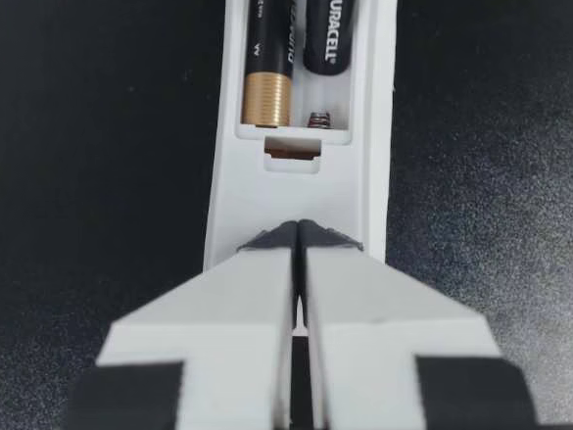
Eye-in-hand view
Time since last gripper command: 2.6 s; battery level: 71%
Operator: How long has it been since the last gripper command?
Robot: 2.6 s
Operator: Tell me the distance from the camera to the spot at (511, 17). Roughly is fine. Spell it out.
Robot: twenty centimetres
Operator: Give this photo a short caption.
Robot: Gripper over an open battery compartment
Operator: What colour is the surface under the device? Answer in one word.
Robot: Black
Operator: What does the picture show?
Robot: A gripper with white jaws is held over a white device that lies on a dark surface with its battery compartment open and two Duracell batteries visible.
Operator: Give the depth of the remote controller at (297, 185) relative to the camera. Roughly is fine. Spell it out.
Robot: eighteen centimetres
